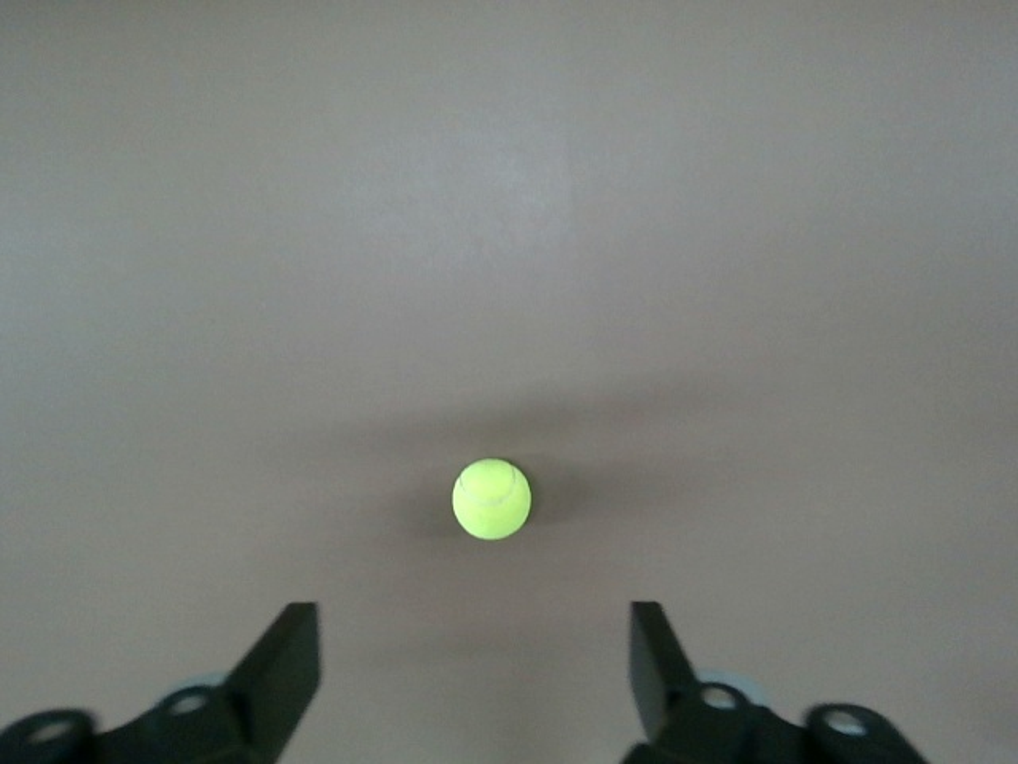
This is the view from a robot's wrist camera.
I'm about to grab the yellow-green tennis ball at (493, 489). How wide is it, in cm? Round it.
6 cm
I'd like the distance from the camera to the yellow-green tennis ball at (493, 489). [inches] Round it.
19 in
